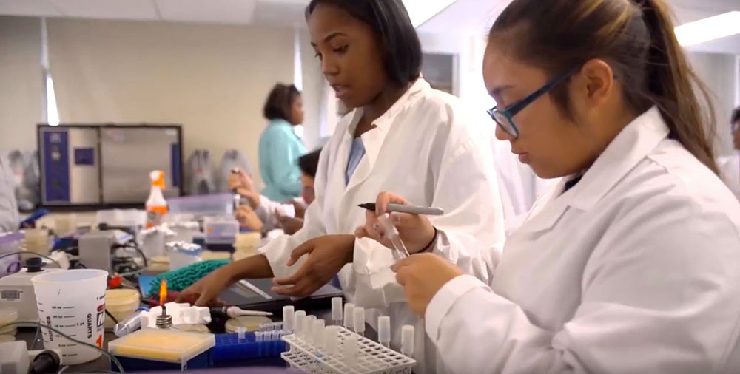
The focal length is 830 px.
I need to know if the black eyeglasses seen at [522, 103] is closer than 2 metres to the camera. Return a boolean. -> true
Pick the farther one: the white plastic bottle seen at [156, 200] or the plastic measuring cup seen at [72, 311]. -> That's the white plastic bottle.
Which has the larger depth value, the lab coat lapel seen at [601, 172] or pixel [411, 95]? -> That would be pixel [411, 95].
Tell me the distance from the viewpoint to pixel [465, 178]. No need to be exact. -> It's roughly 1.4 metres from the lens.
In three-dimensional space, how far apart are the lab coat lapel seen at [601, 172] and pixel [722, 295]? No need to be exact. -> 0.2 metres
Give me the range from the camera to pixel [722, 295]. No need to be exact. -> It's about 0.9 metres away.
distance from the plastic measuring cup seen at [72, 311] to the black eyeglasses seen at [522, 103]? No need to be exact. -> 0.7 metres
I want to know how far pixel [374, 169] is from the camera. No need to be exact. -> Its depth is about 1.5 metres.
